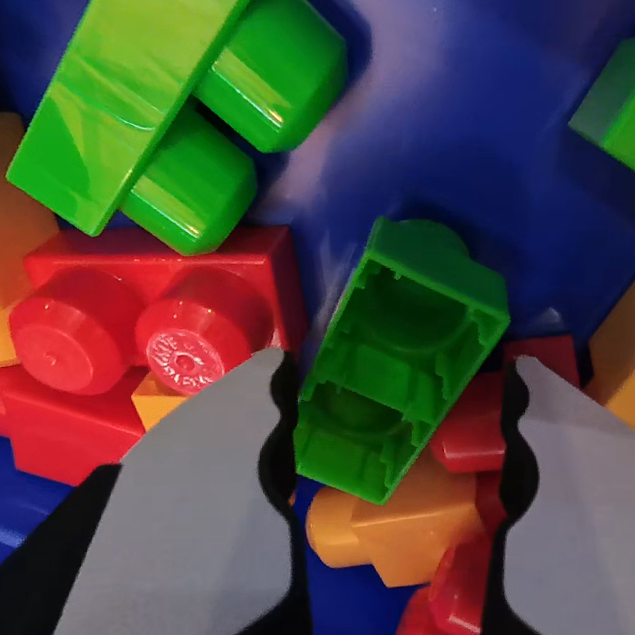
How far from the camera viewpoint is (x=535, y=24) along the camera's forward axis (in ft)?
0.412

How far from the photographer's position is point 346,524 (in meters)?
0.175

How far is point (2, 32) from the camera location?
15.7 centimetres

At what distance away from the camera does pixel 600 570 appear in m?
0.068

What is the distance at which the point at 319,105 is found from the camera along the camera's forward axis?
123 millimetres

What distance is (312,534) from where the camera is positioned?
181 mm
